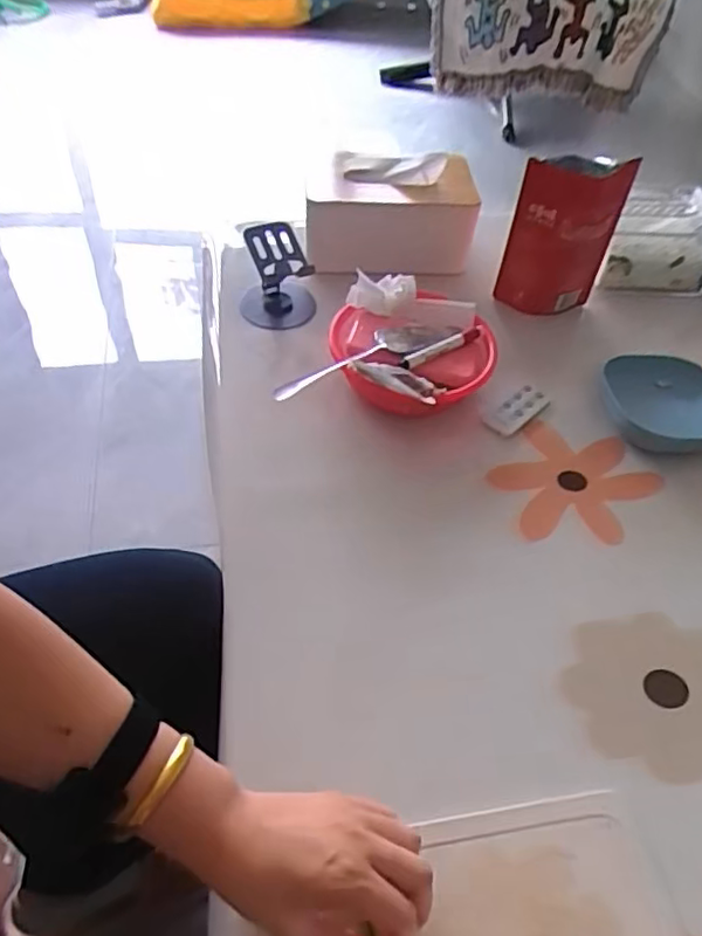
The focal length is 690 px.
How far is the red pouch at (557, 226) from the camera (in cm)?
82.2
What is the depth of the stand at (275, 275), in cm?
81.9
